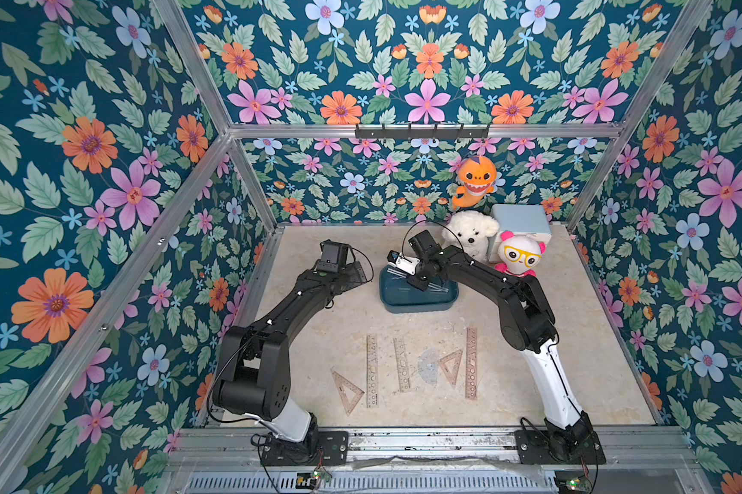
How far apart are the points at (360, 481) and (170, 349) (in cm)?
55.3
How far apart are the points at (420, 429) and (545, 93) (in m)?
0.965
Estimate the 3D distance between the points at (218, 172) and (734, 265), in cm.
131.4
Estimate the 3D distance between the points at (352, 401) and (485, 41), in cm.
97.9
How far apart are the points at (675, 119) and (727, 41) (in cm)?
17.1
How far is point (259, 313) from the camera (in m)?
0.989
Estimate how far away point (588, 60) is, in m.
0.818
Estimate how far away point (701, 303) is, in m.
0.733
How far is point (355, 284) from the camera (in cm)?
83.9
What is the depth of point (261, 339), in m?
0.481
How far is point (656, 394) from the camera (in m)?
0.855
